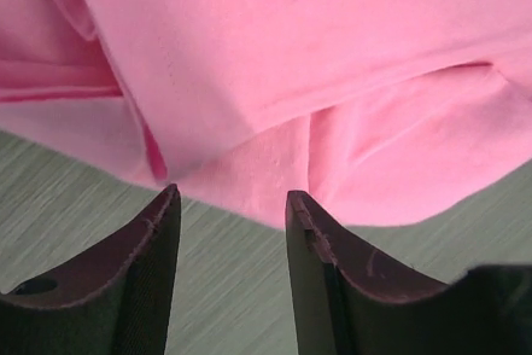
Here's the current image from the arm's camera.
Question: How far in front of the end effector tip, along its axis, is the pink cloth at (363, 24)?
[A] 10.7 centimeters [B] 2.6 centimeters [C] 5.3 centimeters
Answer: C

Question: What lateral correction lines the TCP up with the pink cloth at (363, 24)?
[A] right: 4.5 centimeters [B] left: 4.5 centimeters
Answer: A

